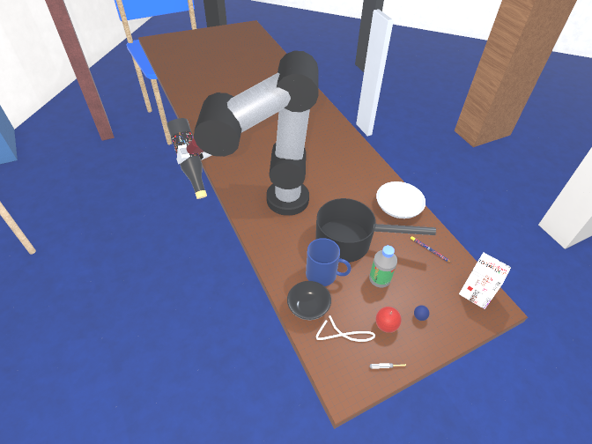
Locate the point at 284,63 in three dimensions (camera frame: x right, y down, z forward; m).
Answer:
(-0.025, -0.382, 1.016)

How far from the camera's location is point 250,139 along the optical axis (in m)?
1.567

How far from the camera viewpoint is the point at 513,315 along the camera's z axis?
109.3 centimetres

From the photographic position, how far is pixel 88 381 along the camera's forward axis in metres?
1.655

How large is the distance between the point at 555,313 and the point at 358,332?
1.333 metres

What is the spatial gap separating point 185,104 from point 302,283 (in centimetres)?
97.4

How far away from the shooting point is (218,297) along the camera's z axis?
1.904 meters

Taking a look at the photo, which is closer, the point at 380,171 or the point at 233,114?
the point at 233,114

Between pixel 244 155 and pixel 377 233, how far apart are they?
0.559m

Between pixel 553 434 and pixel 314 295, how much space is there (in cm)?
118.1

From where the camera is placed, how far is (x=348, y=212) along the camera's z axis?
1.279 m

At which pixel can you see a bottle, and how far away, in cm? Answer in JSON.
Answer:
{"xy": [191, 163], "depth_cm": 122.0}

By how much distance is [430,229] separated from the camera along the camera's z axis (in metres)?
1.130

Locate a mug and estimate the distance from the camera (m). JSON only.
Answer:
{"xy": [324, 255], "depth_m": 1.177}

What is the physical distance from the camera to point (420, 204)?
133.2 centimetres

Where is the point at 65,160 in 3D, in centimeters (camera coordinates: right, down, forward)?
(-130.1, -34.7, 248.3)

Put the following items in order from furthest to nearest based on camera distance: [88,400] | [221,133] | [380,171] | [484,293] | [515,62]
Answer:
[515,62]
[88,400]
[380,171]
[484,293]
[221,133]

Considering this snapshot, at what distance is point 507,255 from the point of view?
208.2 centimetres

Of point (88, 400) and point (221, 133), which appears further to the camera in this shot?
point (88, 400)
